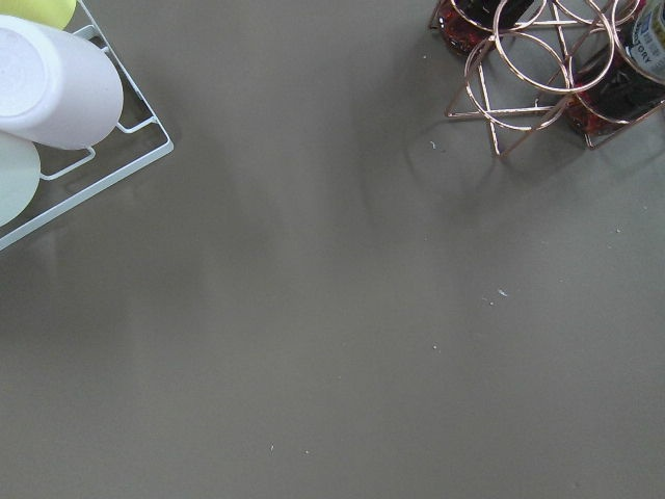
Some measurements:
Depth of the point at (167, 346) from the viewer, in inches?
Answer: 15.1 inches
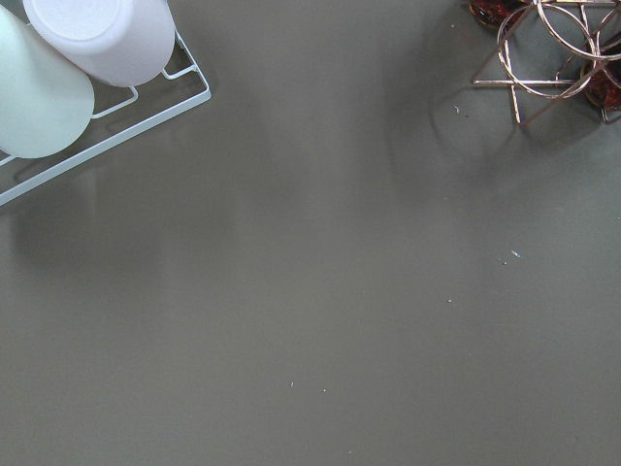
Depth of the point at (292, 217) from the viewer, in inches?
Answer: 15.4 inches
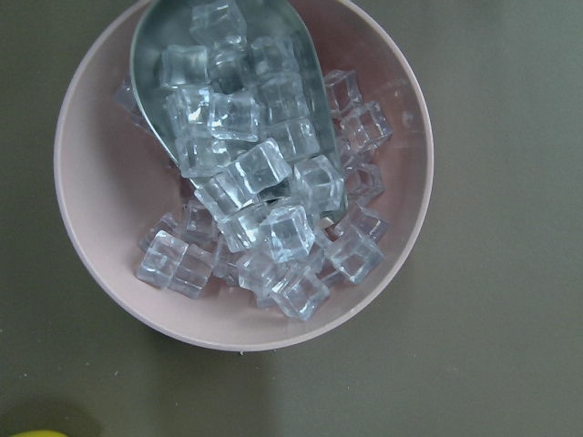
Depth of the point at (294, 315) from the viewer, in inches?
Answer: 9.6 inches
